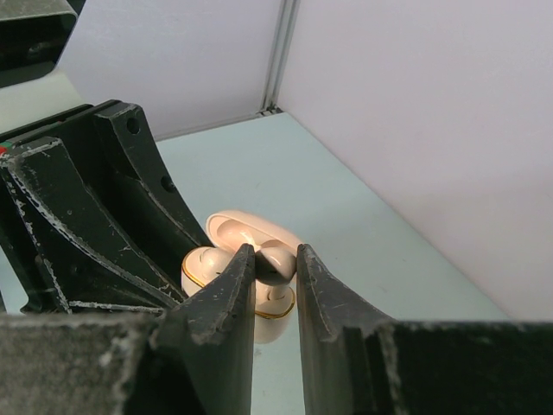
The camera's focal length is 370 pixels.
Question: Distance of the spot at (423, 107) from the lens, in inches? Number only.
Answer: 27.1

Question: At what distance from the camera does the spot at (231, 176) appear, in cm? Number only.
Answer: 78.5

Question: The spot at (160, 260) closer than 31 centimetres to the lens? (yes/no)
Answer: yes

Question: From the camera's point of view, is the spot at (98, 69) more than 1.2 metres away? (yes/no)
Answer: no

